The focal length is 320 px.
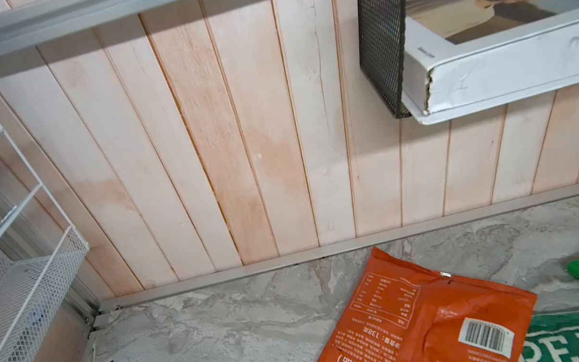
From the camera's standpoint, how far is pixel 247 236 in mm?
512

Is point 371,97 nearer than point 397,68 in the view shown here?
No

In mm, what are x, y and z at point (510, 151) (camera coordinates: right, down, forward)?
(317, -37, 480)

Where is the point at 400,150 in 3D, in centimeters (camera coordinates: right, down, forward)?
(15.5, -3.7, 46.3)

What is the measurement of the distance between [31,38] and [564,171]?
0.693 m

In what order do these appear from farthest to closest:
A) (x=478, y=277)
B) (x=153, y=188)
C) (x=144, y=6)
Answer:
(x=153, y=188) → (x=478, y=277) → (x=144, y=6)

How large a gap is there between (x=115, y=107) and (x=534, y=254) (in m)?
0.550

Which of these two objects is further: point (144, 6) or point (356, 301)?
point (356, 301)

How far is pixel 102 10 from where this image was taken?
0.307m

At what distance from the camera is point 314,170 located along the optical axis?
46.6 centimetres

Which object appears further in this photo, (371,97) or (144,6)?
(371,97)

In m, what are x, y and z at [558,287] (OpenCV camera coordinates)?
(0.317, 0.119, 0.380)

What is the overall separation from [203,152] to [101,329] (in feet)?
1.009

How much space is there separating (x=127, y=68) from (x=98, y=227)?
0.236 m

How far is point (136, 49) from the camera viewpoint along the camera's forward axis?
366mm

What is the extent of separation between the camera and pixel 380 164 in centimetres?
47.1

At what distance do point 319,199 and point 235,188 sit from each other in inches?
4.94

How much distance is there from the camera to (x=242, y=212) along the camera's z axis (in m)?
0.488

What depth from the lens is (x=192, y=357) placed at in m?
0.407

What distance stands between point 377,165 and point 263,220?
0.186m

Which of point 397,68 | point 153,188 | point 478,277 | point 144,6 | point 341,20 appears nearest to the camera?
point 397,68

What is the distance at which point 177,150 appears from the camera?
430 mm

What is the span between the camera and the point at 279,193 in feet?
1.573
